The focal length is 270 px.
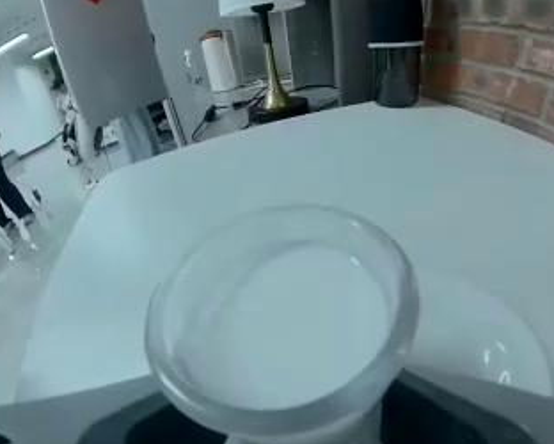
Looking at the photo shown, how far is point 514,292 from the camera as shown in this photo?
0.376ft

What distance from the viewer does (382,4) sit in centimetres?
32.7

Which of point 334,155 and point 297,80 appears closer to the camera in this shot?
point 334,155

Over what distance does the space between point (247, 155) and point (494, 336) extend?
0.308 m

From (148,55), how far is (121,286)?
5.199ft

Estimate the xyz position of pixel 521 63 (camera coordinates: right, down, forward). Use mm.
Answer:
(326, -226, 256)

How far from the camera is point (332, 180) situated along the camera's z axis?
24.6 cm

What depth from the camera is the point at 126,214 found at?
10.72 inches

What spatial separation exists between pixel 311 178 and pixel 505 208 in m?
0.171

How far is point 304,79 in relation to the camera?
706 mm

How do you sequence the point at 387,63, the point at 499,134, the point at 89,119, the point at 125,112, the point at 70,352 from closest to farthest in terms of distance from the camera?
the point at 70,352
the point at 499,134
the point at 387,63
the point at 89,119
the point at 125,112

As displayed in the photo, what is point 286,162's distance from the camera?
0.296m

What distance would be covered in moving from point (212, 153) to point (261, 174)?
12.0 cm

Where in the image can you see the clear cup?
(283,317)

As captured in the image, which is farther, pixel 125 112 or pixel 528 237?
pixel 125 112

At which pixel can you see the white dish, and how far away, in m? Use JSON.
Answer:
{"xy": [508, 341], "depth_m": 0.087}

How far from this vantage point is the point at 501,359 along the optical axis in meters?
0.083

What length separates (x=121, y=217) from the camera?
26.8 cm

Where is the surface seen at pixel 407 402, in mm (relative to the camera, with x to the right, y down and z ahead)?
(37, 52, 62)
